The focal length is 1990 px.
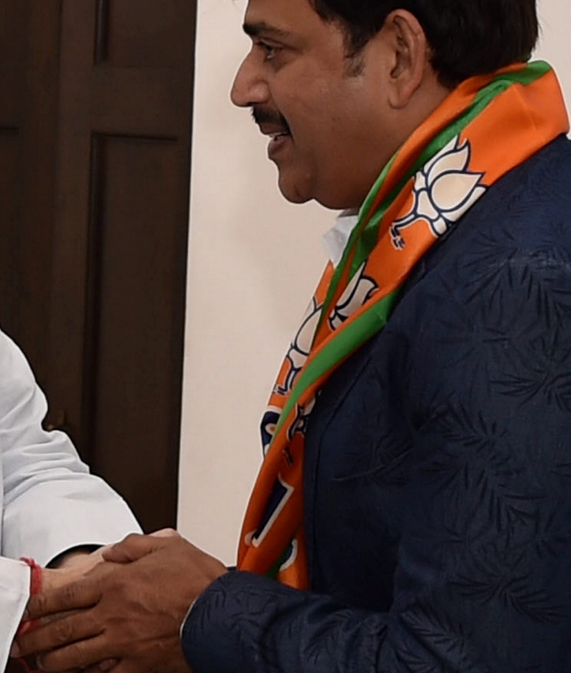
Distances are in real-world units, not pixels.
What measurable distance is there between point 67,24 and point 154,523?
1007mm

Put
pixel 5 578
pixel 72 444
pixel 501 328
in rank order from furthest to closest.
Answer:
pixel 72 444 → pixel 5 578 → pixel 501 328

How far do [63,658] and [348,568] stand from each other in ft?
1.60

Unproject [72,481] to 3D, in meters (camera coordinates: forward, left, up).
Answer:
(2.47, 0.27, -0.18)

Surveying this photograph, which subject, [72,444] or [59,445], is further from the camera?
[72,444]

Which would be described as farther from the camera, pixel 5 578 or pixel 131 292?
pixel 131 292

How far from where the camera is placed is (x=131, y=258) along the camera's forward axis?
12.8 ft

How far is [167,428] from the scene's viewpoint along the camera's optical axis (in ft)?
12.5

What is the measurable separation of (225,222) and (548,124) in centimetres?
180

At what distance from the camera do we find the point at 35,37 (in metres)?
4.08

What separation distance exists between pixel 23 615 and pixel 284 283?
4.68 ft

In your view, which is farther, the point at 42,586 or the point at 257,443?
the point at 257,443

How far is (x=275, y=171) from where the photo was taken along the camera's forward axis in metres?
3.46

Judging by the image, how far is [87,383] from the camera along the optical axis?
395 centimetres

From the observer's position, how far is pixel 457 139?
175 centimetres

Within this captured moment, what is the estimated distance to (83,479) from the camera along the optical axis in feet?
8.17

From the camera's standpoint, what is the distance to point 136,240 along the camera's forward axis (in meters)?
3.88

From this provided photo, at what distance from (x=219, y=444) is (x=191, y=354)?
0.17 meters

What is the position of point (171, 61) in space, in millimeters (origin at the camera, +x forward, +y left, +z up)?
(3799, 217, 517)

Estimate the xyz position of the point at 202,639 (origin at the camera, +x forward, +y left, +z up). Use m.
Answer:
(1.79, 0.08, -0.28)

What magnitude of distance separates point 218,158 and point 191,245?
165 mm

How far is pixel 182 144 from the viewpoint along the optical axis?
3703 millimetres

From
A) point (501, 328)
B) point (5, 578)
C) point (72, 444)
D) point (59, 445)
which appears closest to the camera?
point (501, 328)
